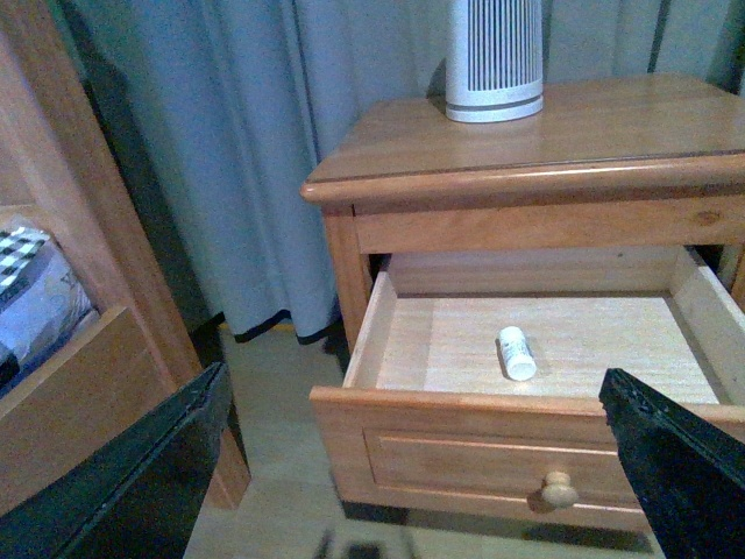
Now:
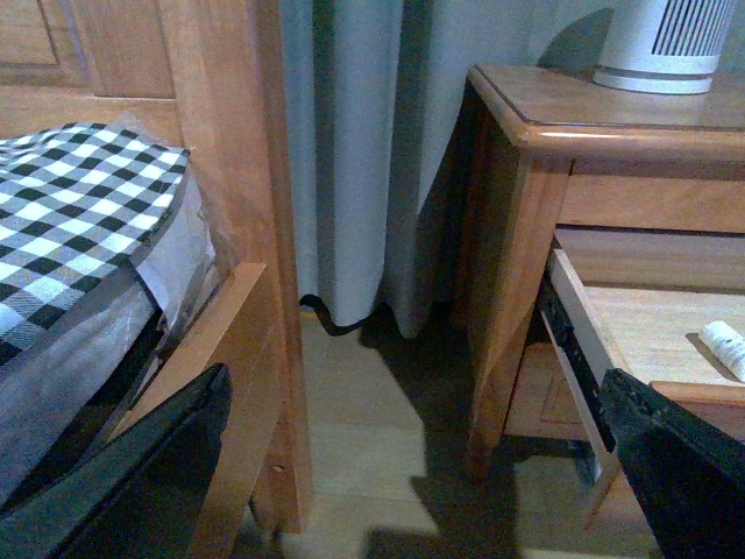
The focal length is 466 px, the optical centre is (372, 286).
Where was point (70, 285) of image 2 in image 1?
hidden
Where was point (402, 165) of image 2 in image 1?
hidden
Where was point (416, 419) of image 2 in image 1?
hidden
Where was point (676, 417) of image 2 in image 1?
on the gripper
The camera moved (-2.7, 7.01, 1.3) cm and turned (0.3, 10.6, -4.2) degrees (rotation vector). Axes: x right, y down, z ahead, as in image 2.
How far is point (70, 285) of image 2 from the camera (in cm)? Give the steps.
Same point in image 1: hidden, so can't triangulate
Estimated depth ≈ 20.6 cm
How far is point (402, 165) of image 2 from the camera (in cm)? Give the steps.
Same point in image 1: hidden, so can't triangulate
Estimated depth ≈ 78.7 cm
